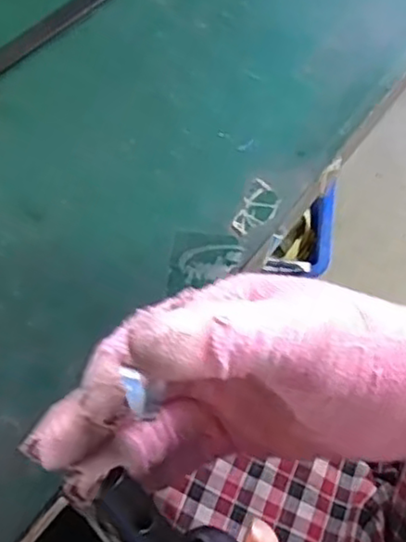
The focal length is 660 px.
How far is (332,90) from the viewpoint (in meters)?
0.345

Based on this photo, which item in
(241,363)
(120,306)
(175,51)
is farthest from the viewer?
(175,51)

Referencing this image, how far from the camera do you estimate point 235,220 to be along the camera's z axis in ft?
1.076

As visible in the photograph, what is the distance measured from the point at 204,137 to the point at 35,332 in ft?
0.424

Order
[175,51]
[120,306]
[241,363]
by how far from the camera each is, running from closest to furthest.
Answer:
[241,363]
[120,306]
[175,51]

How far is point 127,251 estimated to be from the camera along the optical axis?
32.7 cm

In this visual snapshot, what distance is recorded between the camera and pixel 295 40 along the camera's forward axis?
0.354m

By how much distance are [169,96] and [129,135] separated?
30 millimetres

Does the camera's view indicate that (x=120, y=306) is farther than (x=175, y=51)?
No

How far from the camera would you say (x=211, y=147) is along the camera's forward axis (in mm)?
340

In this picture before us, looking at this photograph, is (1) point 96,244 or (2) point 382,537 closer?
(1) point 96,244

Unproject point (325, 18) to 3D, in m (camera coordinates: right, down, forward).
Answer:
(0.067, -0.138, 0.357)

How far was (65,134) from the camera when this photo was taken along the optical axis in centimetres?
34.7

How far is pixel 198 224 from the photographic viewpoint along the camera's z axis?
1.077 feet

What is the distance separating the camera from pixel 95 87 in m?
0.354

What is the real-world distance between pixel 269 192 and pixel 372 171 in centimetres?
78.5

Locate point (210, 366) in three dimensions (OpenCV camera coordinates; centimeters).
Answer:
(0.3, 3.1, 21.2)

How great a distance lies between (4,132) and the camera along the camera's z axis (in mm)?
349

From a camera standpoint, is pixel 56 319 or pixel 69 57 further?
pixel 69 57

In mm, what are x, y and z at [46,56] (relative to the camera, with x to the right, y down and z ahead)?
(-84, -116, 360)

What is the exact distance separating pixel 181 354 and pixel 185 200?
0.446 ft

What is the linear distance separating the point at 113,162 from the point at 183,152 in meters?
0.037

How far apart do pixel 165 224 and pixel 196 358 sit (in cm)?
13.0
